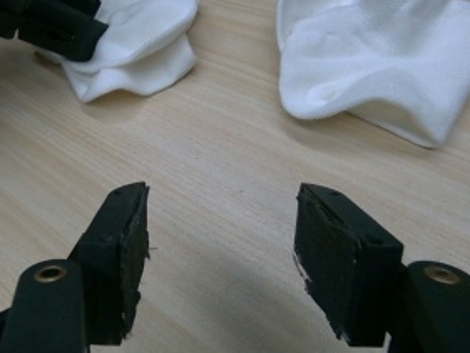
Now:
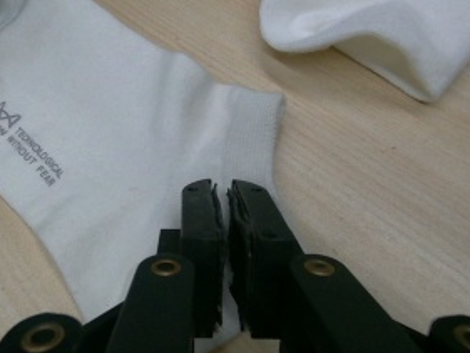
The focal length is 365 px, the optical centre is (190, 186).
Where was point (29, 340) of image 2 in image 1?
on the gripper
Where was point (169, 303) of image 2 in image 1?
on the gripper
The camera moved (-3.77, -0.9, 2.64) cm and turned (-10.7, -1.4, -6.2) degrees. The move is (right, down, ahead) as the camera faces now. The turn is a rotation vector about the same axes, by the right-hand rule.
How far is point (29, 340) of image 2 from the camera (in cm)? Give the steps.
Match in image 1: it moves with the camera, so can't triangulate
Depth by eye ≈ 5.4 cm
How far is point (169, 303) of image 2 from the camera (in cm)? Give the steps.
Match in image 1: it moves with the camera, so can't triangulate
Depth by eye ≈ 5.8 cm
